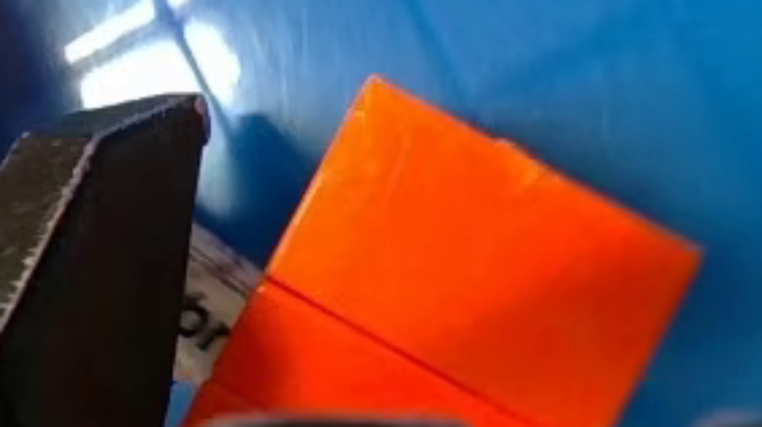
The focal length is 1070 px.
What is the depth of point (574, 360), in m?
0.100
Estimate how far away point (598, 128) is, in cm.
11.4
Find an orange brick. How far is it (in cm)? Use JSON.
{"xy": [468, 258], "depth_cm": 9.9}
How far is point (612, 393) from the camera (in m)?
0.100
